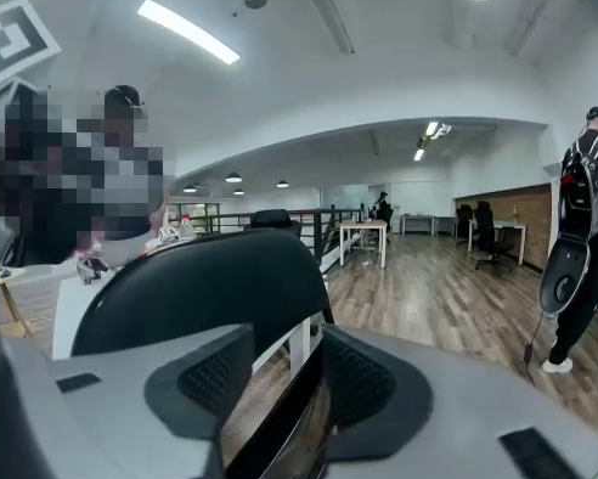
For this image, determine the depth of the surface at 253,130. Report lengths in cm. roughly 308.8 centimeters
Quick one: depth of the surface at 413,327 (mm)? roughly 1381 millimeters
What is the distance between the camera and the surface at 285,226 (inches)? roughly 66.4 inches
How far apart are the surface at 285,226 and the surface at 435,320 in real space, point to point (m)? roughly 1.657 meters
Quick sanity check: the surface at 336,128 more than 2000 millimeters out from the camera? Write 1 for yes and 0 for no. 1
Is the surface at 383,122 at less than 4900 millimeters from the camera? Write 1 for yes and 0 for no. 1
